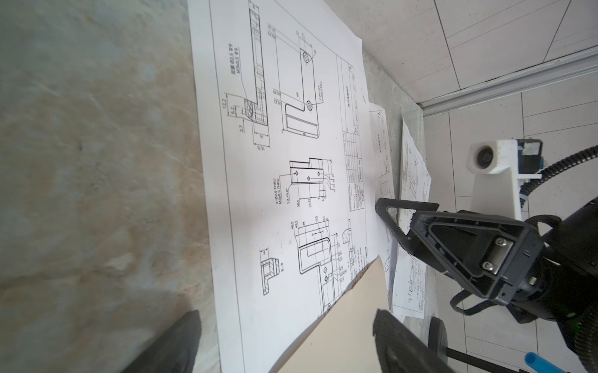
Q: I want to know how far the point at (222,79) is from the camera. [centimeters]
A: roughly 11.8 cm
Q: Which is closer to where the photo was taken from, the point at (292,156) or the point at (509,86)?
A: the point at (292,156)
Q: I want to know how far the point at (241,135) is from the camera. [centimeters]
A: roughly 12.4 cm
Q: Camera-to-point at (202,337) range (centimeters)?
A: roughly 9.5 cm
